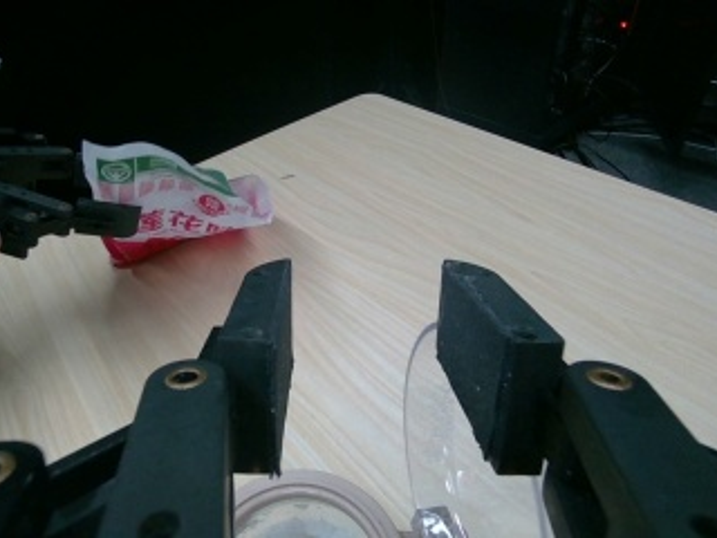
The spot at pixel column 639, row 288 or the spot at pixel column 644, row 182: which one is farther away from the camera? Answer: spot at pixel column 644, row 182
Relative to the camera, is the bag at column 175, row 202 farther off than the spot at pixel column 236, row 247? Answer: no
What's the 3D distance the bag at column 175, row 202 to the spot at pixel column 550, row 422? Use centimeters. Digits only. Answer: 32.3
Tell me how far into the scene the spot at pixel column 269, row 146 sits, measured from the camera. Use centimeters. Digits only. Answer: 58.7
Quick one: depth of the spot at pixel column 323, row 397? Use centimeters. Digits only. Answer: 31.5
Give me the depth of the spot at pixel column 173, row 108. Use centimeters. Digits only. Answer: 107.4
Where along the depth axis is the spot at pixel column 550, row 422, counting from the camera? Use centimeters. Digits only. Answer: 7.6
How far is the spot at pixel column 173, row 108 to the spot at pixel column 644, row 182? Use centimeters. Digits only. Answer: 137.3
